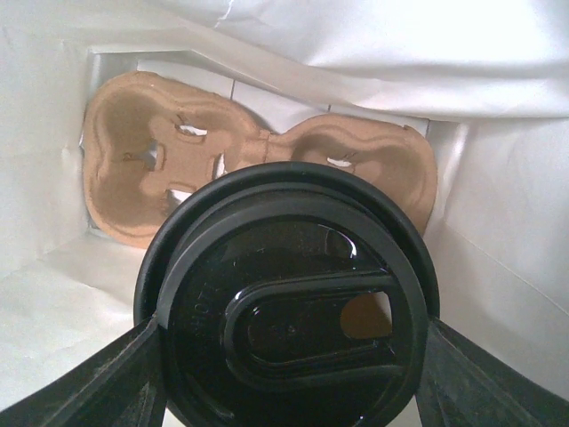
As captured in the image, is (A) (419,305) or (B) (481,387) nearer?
(B) (481,387)

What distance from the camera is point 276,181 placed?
0.095m

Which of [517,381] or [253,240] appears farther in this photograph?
[253,240]

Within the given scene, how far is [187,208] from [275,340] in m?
0.043

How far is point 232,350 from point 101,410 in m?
0.032

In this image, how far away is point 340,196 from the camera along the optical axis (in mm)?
96

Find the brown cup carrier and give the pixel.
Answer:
(252, 146)

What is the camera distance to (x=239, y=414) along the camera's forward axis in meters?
0.094

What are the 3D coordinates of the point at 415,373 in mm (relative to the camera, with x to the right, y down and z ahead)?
(35, 42, 91)

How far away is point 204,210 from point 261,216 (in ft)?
0.067

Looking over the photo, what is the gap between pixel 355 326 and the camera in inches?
3.70

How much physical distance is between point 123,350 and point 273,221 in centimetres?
4.5

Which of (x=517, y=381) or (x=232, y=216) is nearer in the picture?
(x=517, y=381)

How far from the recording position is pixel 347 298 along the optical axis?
91 mm

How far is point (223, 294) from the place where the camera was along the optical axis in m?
0.090

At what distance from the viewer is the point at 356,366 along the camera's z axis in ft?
0.301

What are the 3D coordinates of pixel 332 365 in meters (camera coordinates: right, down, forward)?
(0.014, 0.040, 0.092)

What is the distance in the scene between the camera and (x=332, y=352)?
0.309 ft
